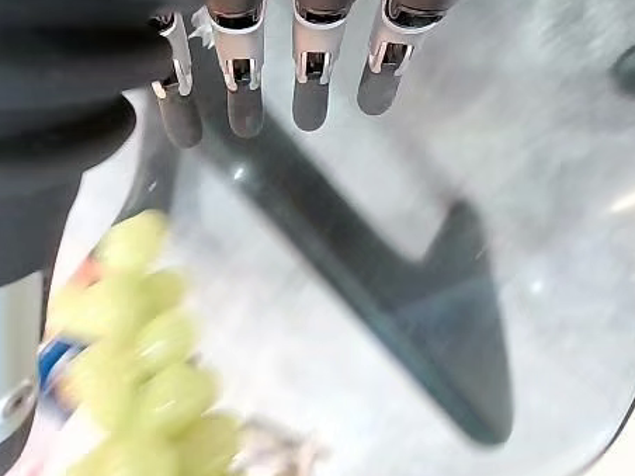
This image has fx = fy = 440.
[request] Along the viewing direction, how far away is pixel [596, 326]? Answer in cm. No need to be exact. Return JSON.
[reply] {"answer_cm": 84}
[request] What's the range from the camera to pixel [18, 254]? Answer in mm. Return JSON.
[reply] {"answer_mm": 60}
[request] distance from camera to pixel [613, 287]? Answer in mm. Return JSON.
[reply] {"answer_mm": 784}
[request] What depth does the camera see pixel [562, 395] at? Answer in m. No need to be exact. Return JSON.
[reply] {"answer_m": 0.97}
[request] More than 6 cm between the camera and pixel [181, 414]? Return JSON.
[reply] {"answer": true}
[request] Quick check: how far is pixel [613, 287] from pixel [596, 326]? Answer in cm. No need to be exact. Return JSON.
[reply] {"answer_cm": 9}
